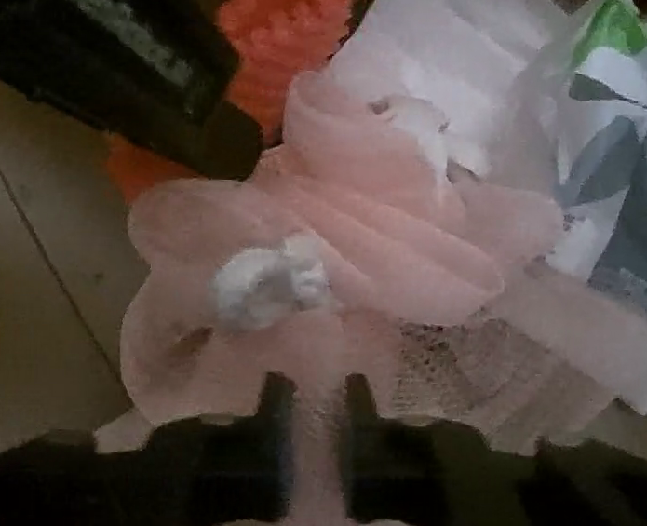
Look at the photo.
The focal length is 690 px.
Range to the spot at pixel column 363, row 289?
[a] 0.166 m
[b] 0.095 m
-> a
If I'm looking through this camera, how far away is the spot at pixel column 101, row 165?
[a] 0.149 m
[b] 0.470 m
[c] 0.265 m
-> c
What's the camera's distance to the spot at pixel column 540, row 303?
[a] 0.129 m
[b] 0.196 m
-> b
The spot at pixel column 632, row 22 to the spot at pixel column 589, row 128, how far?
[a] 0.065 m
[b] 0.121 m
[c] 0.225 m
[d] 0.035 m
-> d
